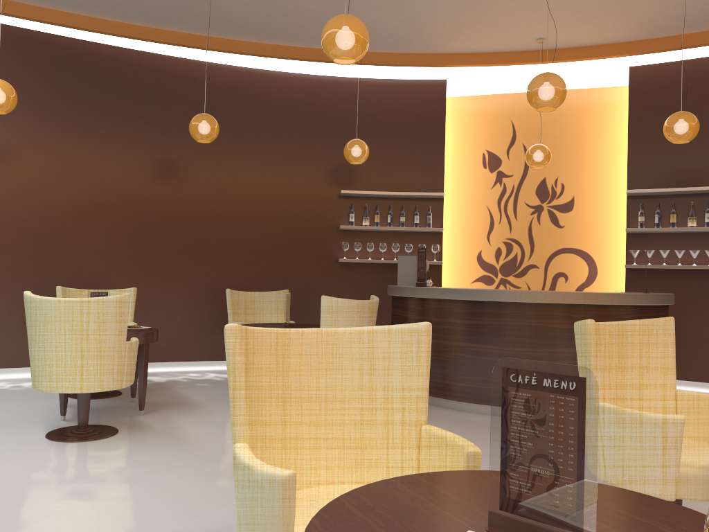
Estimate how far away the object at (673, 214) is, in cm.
700.8
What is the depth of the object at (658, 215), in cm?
707.7
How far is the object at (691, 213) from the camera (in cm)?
692.4
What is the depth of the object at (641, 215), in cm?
715.1
